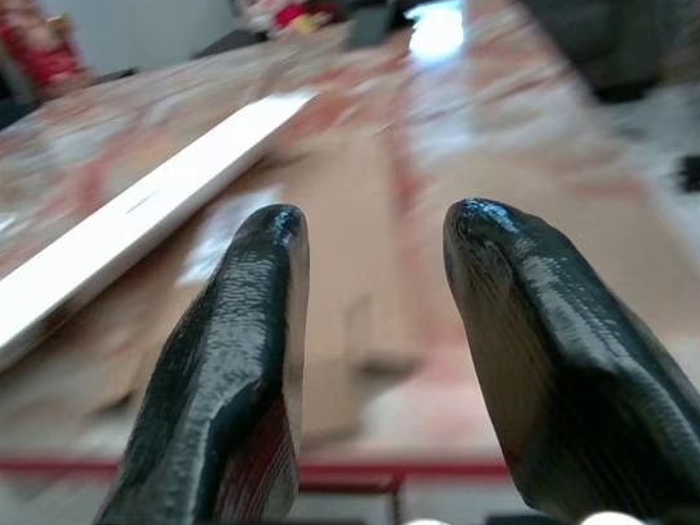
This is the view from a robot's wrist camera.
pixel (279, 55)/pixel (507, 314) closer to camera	Pixel (507, 314).
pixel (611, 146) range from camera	12.2 inches.
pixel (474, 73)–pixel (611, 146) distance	7.7 inches.
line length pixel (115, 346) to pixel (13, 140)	26.4 inches.
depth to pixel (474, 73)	18.6 inches.
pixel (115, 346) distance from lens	9.7 inches.
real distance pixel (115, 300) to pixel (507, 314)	10.1 inches.
